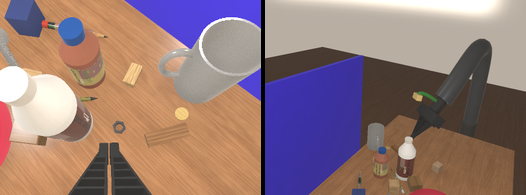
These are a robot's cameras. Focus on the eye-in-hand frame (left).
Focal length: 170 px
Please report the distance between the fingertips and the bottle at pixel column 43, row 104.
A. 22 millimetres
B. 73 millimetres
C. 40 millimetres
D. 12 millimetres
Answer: B
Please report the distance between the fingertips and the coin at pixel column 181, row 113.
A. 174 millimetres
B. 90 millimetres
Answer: A
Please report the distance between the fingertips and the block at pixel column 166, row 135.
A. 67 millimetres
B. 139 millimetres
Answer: B
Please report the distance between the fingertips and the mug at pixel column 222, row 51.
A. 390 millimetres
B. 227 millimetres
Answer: B
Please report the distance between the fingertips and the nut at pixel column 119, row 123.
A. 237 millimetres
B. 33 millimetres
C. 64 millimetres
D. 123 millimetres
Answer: D
